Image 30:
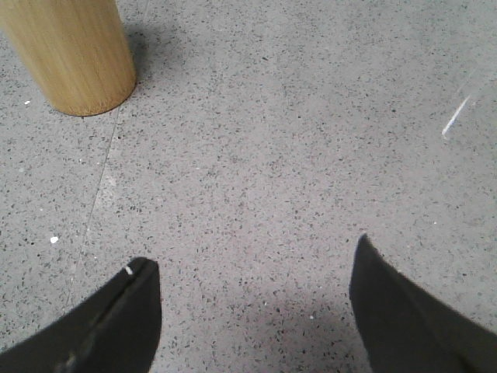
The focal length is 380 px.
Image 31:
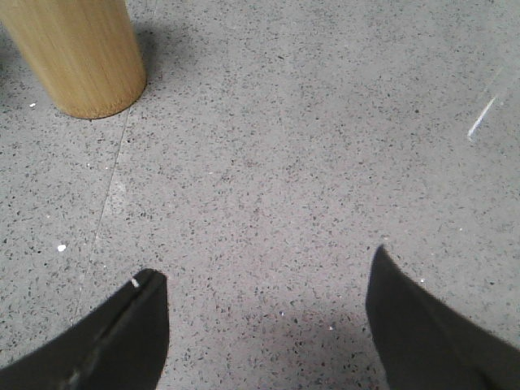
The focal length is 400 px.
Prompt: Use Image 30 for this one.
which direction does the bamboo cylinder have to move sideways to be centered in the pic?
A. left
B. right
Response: B

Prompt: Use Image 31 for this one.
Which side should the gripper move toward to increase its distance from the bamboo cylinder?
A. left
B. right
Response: B

